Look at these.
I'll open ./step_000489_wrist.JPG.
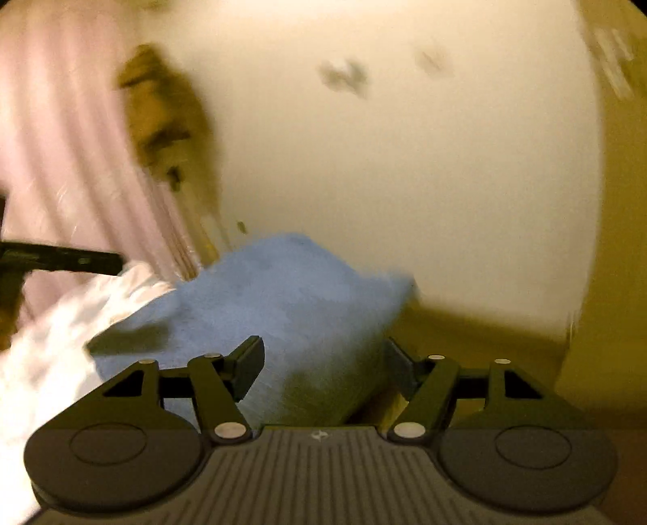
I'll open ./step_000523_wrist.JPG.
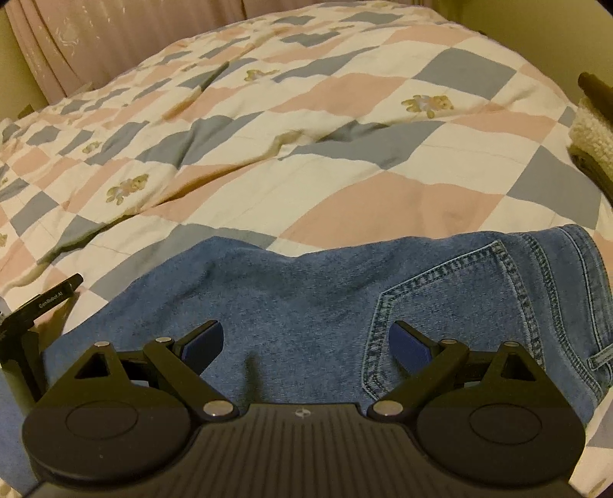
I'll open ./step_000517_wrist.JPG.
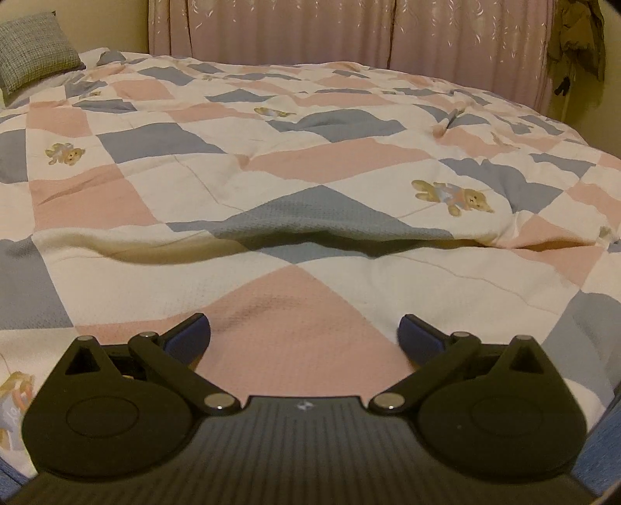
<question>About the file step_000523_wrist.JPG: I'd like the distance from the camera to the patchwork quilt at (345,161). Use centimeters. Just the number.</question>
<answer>30</answer>
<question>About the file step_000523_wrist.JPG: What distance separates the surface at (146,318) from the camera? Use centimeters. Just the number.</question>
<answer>21</answer>
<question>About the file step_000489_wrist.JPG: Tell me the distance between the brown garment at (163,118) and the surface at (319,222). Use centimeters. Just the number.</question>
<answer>104</answer>
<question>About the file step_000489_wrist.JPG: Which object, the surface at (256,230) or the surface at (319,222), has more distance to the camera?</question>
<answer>surface at (256,230)</answer>
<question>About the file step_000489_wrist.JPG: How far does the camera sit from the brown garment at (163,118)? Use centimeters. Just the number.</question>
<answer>130</answer>
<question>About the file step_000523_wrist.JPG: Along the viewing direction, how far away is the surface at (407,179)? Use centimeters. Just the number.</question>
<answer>28</answer>
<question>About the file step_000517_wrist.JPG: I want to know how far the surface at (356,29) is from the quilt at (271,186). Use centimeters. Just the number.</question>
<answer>160</answer>
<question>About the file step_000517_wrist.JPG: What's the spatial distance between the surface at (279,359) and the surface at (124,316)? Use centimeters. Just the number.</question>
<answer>9</answer>
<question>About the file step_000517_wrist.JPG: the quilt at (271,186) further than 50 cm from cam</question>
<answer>No.</answer>
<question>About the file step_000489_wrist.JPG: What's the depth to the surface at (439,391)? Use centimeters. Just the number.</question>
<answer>7</answer>
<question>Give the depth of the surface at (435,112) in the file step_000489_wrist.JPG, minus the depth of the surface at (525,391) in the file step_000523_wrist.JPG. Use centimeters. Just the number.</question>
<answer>80</answer>
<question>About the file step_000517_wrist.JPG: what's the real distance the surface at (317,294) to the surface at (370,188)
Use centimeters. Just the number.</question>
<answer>13</answer>
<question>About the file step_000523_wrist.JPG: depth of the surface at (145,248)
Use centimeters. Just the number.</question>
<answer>29</answer>
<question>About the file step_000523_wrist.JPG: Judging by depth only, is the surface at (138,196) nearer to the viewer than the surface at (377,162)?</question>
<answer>No.</answer>
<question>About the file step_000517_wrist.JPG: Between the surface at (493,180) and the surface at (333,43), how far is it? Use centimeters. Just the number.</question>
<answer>154</answer>
